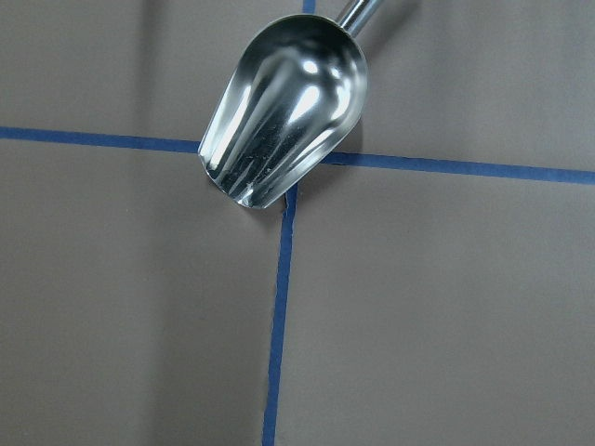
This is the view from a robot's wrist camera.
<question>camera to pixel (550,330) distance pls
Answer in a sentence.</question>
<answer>I'd estimate 13.0 inches.</answer>
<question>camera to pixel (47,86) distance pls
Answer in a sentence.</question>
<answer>I'd estimate 14.2 inches.</answer>
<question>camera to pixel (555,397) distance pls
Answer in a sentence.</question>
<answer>I'd estimate 12.9 inches.</answer>
